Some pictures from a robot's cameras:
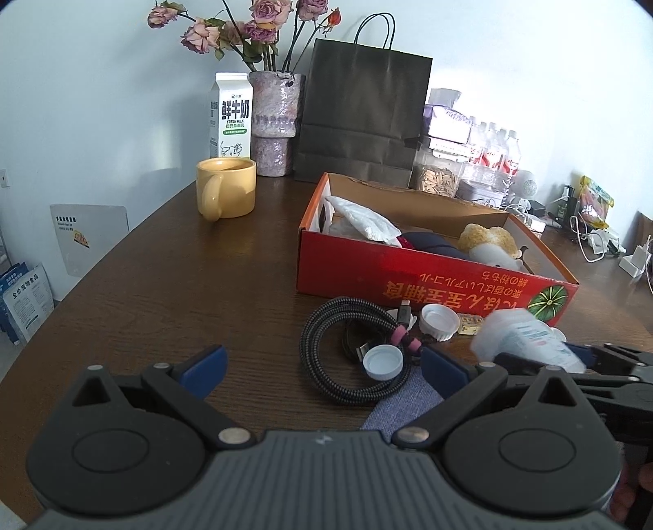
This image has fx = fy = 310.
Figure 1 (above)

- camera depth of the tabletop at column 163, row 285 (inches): 11.6
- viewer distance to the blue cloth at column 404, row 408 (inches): 7.9
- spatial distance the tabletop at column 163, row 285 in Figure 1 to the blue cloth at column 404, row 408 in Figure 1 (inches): 10.3
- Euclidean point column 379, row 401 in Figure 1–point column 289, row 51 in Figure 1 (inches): 24.2
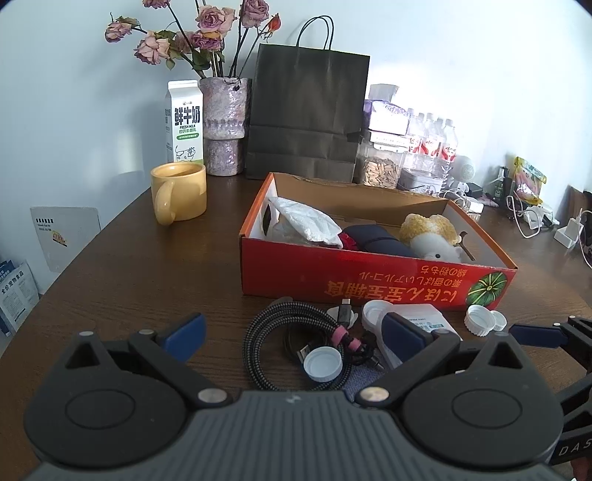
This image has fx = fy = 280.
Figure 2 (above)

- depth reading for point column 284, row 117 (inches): 22.7
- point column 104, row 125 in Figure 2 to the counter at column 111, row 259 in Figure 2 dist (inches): 24.2
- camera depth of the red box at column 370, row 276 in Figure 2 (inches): 10.4
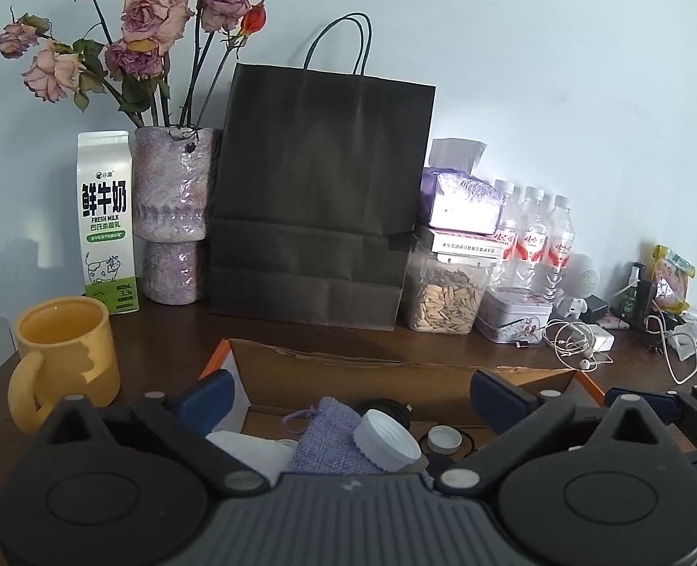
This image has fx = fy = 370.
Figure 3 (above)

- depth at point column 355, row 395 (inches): 11.9
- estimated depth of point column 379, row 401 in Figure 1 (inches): 8.2
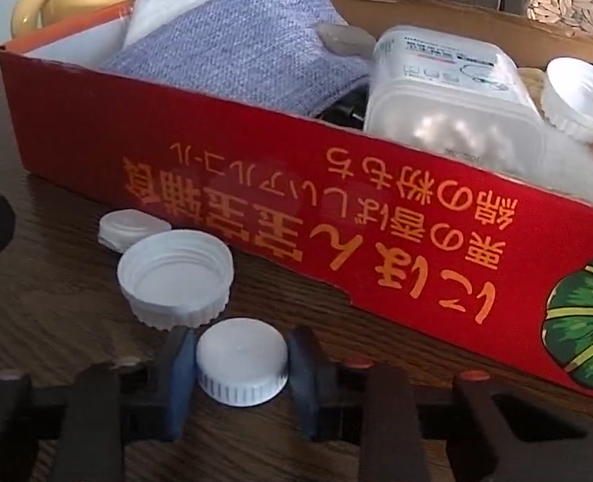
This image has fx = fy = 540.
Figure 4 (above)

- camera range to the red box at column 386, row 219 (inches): 6.5
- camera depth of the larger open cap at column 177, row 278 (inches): 7.0
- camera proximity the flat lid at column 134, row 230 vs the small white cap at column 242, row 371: small white cap
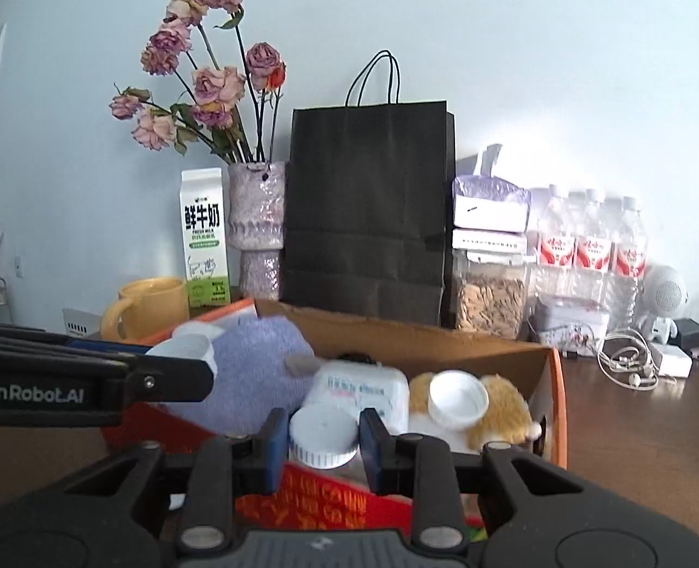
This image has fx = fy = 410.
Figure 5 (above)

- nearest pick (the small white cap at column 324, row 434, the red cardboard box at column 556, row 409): small white cap
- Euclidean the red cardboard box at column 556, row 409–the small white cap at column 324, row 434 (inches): 6.9
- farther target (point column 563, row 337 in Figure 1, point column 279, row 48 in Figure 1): point column 279, row 48 in Figure 1
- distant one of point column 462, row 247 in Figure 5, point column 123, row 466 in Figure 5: point column 462, row 247 in Figure 5
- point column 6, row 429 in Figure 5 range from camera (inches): 10.6
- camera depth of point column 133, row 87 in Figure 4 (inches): 7.3
